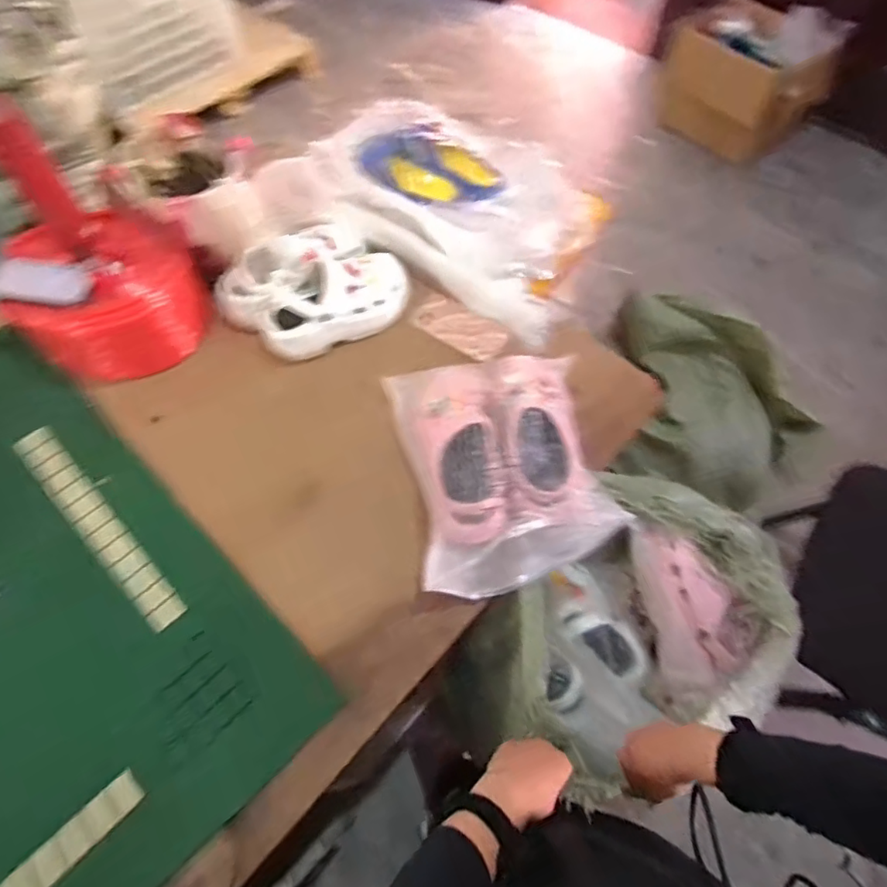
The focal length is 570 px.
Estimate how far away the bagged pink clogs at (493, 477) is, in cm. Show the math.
Edges: (459, 364), (502, 594)
True span ~ 33.8 cm
Span in the image = sqrt((502 - 459)**2 + (594 - 364)**2) = 234 px
Distance from the camera = focal length * true span / span in the image = 570 * 33.8 / 234 = 82.3 cm
